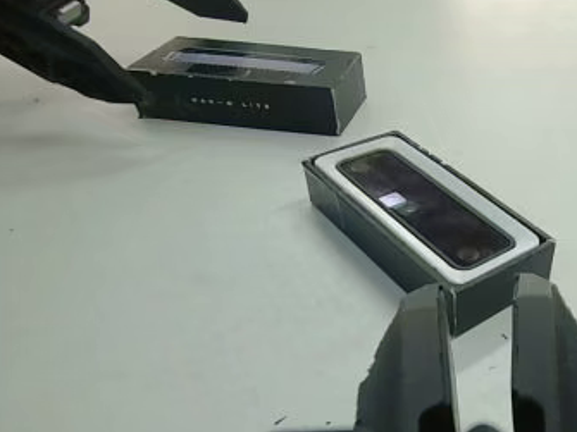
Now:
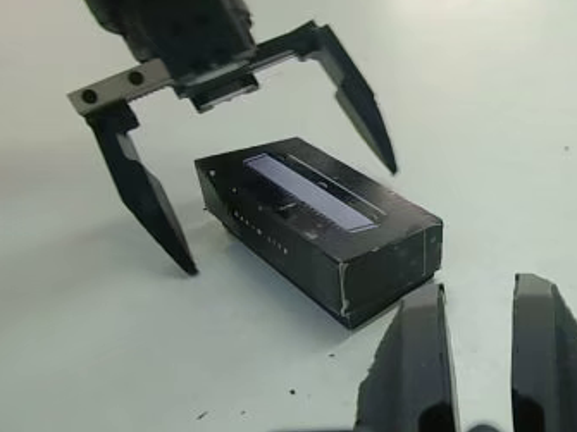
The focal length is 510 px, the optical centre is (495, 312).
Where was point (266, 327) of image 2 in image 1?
[354, 320]
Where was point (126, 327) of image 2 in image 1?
[195, 302]
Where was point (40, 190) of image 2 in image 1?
[112, 140]
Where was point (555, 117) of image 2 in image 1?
out of view
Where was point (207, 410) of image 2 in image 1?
[283, 414]
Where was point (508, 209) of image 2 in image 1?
out of view
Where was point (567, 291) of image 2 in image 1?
out of view
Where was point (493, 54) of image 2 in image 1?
out of view
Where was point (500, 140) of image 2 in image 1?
out of view
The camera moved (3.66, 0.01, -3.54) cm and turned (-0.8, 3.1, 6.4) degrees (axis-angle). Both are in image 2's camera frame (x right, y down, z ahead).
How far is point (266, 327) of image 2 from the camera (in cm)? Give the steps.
Match in image 1: (354, 320)
Lens distortion: small
Corrected for the turn = (354, 320) rotated by (0.8, -3.1, -6.4) degrees = (325, 330)
Parallax in x = 325 − 266 = 59 px
Pixels from centre = 325 − 495 = -170 px
Depth = (focal length × move right − pixels from centre × move ahead) / parallax = (510 × 3.66 − (-170) × (-3.54)) / 59 = (1866.6 − 601.8) / 59 = 1264.8 / 59 = 21.4 cm
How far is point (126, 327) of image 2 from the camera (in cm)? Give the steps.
Match in image 1: (195, 302)
Lens distortion: small
Corrected for the turn = (195, 302) rotated by (0.8, -3.1, -6.4) degrees = (157, 331)
Parallax in x = 157 − 126 = 31 px
Pixels from centre = 157 − 495 = -338 px
Depth = (focal length × move right − pixels from centre × move ahead) / parallax = (510 × 3.66 − (-338) × (-3.54)) / 31 = (1866.6 − 1196.52) / 31 = 670.08 / 31 = 21.6 cm
